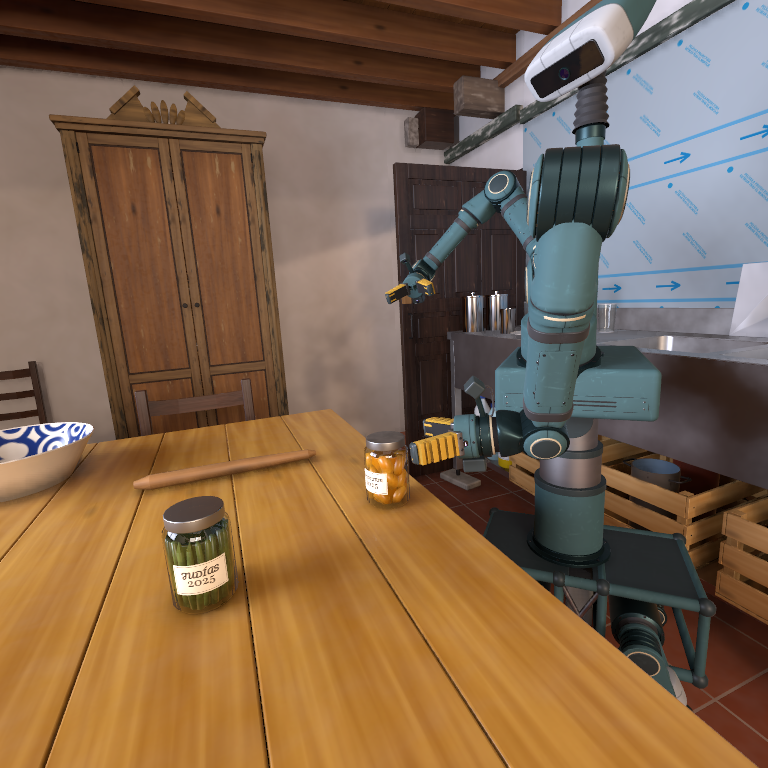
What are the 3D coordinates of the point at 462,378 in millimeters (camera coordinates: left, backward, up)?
(-446, -2462, 31)

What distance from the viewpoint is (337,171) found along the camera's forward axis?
3193mm

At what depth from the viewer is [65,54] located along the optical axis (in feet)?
7.968

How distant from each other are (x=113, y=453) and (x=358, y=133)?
9.749ft

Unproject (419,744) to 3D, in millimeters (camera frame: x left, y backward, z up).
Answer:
(-28, -341, -284)

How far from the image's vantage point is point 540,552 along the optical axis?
3.495 ft

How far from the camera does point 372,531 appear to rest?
65.7 centimetres

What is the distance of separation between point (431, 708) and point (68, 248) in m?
3.245

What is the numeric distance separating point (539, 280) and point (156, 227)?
2512mm

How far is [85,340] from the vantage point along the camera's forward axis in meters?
2.787

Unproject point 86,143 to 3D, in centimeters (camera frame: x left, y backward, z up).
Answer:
(153.1, -222.9, 123.7)

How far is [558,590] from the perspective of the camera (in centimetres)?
99.2

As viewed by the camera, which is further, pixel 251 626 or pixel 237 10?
pixel 237 10

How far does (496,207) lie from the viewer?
130.9 cm

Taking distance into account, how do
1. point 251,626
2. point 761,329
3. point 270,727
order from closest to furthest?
point 270,727
point 251,626
point 761,329

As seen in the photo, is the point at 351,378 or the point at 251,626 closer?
the point at 251,626

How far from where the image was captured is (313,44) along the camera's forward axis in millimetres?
2594

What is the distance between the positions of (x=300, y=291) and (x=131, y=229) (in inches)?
45.70

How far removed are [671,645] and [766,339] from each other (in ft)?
3.572

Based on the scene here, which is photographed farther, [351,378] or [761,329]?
[351,378]

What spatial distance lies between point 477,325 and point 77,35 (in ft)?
8.310

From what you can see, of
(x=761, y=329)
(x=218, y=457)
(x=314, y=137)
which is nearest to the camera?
(x=218, y=457)

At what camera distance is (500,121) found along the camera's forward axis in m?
2.795
